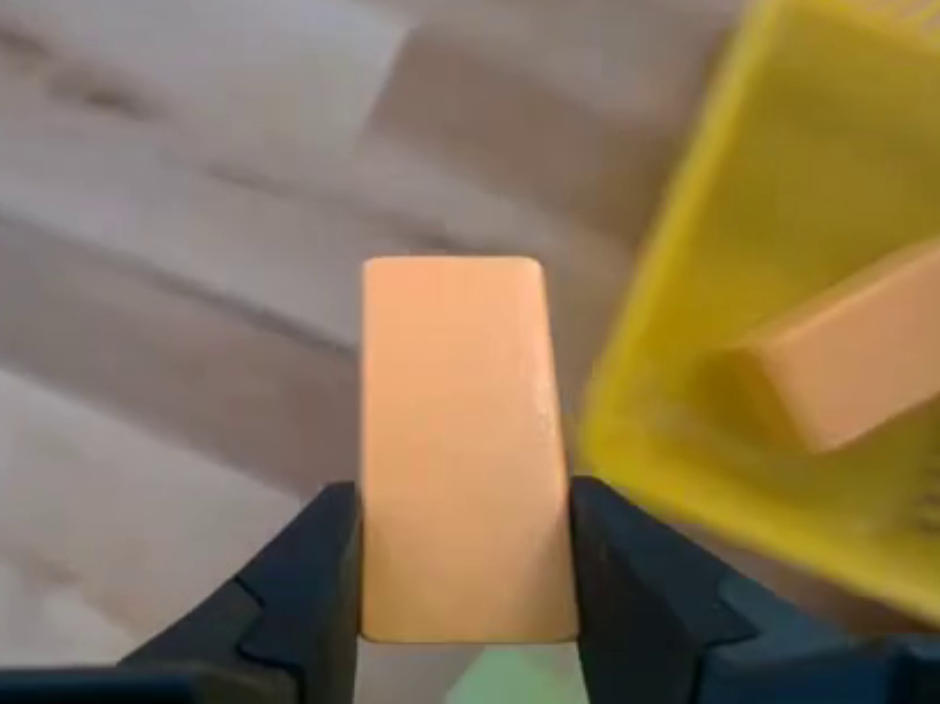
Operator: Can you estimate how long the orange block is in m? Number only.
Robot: 0.052
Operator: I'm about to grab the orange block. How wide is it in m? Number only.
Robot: 0.027
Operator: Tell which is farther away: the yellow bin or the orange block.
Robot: yellow bin
